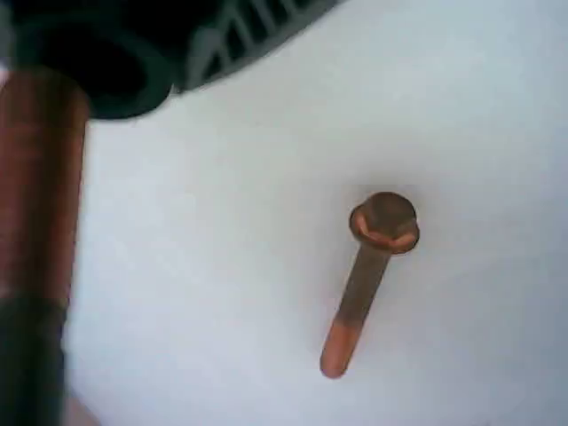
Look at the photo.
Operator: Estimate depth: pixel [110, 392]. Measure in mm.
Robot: Pixel [110, 392] sits about 191mm away.
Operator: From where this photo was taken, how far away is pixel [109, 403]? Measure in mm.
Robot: Pixel [109, 403] sits about 188mm away.
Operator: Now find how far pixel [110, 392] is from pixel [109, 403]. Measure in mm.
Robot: Roughly 5mm in a straight line.
